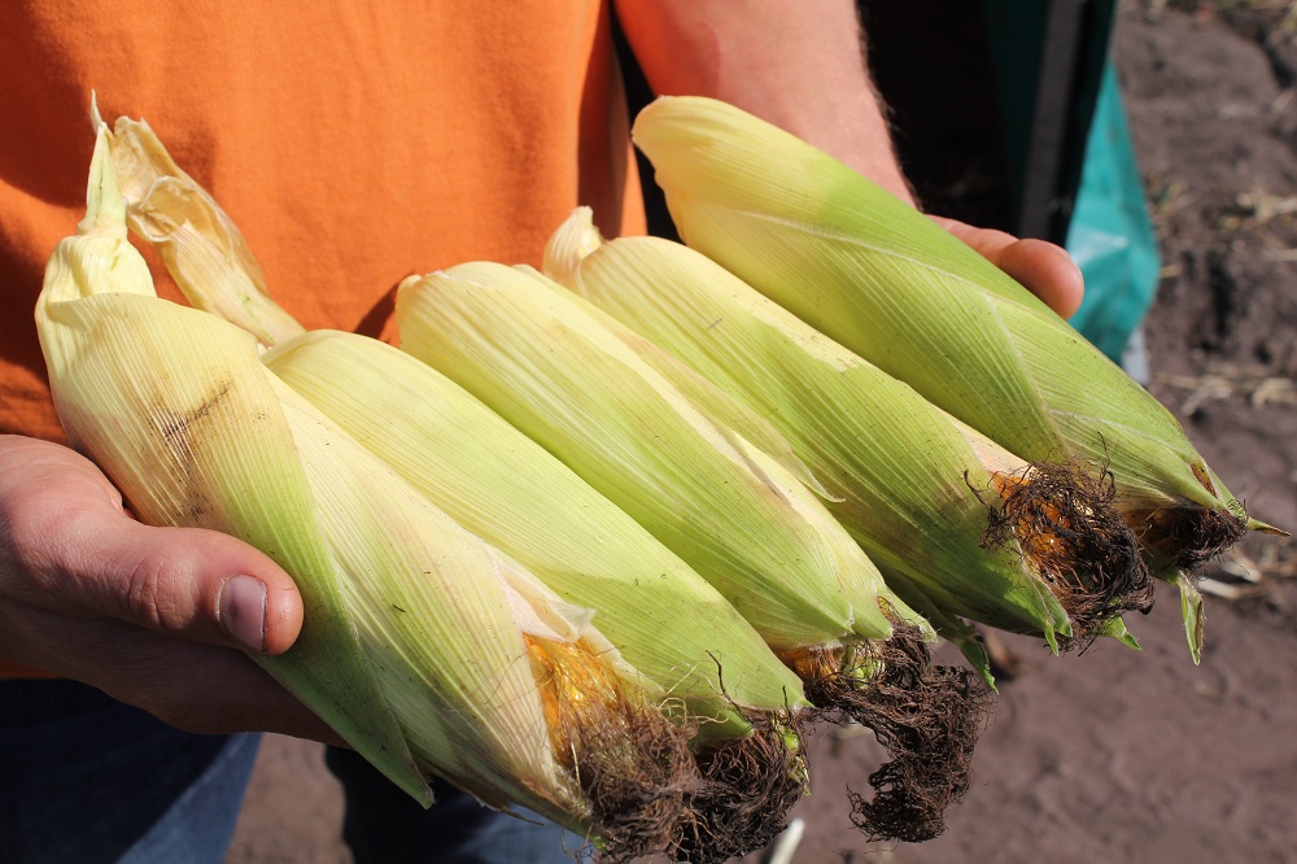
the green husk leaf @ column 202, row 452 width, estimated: 5.1 centimeters.
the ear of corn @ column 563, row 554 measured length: 28.0 centimeters.
